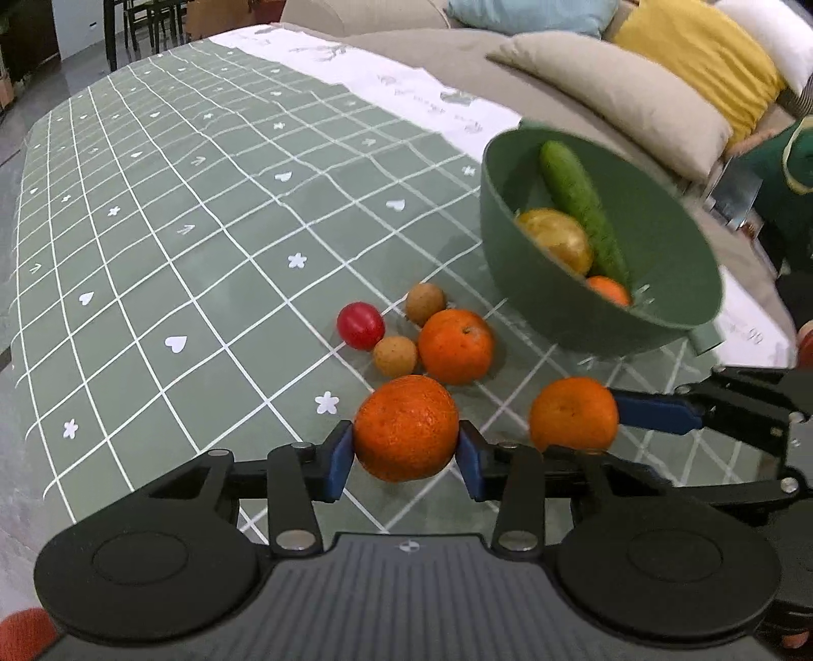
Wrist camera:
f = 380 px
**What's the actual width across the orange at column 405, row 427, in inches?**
Approximately 1.6 inches.

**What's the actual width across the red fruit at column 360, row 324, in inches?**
Approximately 1.1 inches.

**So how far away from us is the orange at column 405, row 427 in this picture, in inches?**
Roughly 5.2 inches.

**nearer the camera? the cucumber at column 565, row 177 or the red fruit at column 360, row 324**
The red fruit.

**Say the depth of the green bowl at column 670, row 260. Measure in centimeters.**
The camera is 25.6 centimeters from the green bowl at column 670, row 260.

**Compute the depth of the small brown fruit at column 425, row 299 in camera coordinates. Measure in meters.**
About 0.223 meters from the camera.

